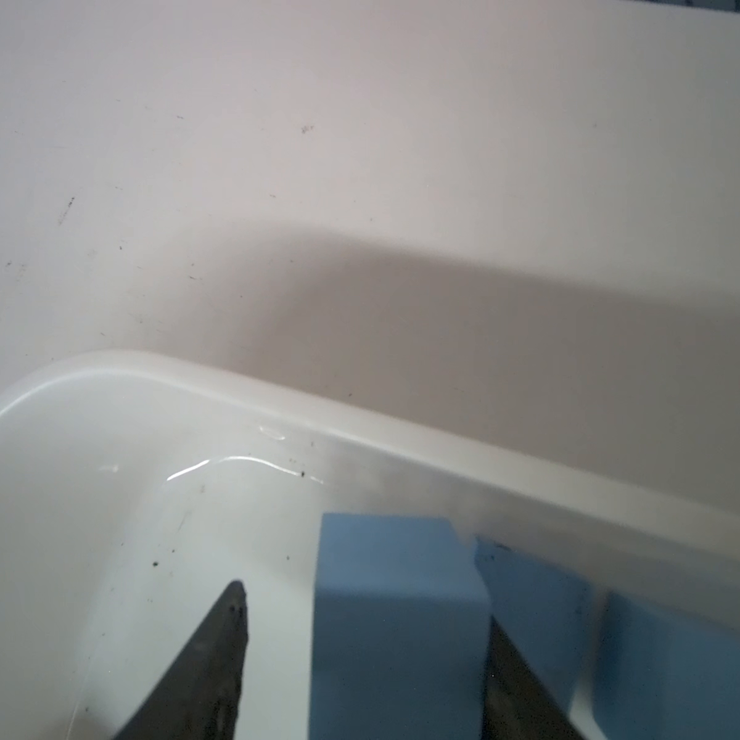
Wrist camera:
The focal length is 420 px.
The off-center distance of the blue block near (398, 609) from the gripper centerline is eight millimetres right.
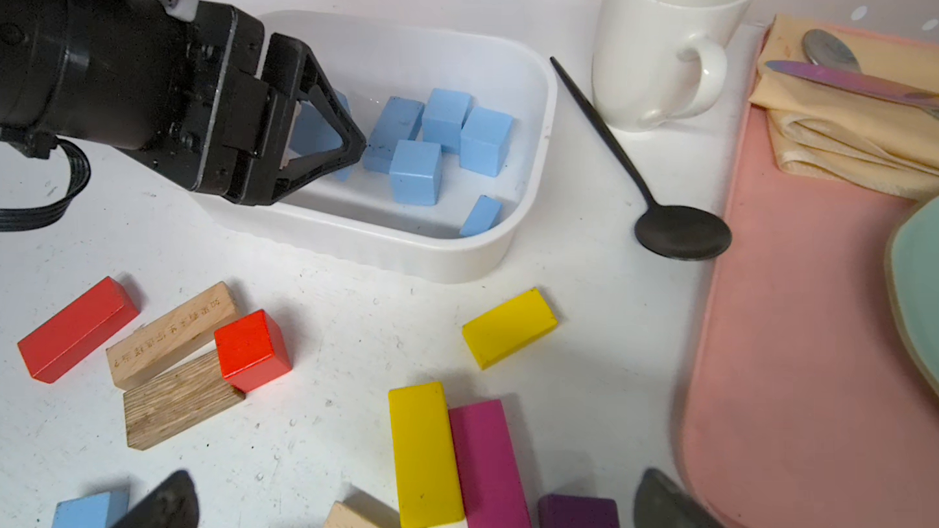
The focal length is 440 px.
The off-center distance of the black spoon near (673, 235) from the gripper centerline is one hundred fifty-three millimetres right.
